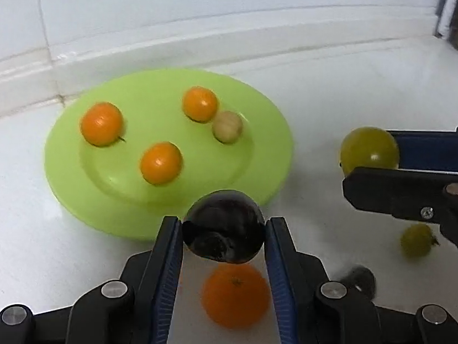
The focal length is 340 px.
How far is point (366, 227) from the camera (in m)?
0.245
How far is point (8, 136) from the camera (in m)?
0.307
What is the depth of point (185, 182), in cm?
27.0
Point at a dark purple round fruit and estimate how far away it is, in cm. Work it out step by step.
Position in the image: (224, 227)
Edge pixels: (183, 220), (265, 231)
Size in the image = sqrt((265 - 183)^2 + (231 - 220)^2) = 83 px
True size: about 2.9 cm
Distance from the camera = focal length * true size / size in the image = 340 * 2.9 / 83 = 11.9 cm
